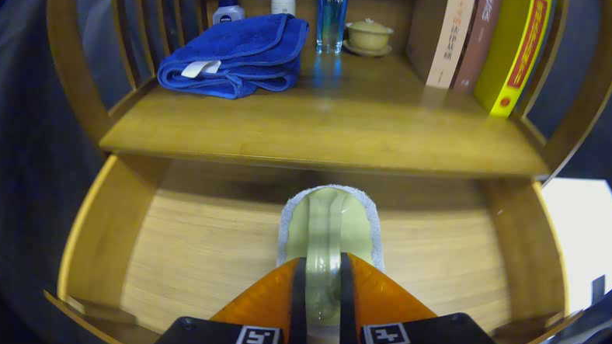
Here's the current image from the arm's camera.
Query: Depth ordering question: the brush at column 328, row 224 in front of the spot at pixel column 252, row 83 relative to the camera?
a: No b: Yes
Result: b
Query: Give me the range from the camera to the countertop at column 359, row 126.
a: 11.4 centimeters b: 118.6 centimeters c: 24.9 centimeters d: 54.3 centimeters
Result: c
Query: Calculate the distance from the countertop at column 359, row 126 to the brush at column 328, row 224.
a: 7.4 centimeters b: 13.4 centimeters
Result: b
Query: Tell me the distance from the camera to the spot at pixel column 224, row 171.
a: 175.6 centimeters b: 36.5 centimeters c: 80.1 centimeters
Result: b
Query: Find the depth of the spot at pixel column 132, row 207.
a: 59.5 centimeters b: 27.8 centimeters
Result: b
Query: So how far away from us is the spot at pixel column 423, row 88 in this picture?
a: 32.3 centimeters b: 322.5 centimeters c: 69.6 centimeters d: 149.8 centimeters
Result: a
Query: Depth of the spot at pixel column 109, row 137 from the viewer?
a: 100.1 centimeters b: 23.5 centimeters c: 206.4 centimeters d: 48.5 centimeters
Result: b
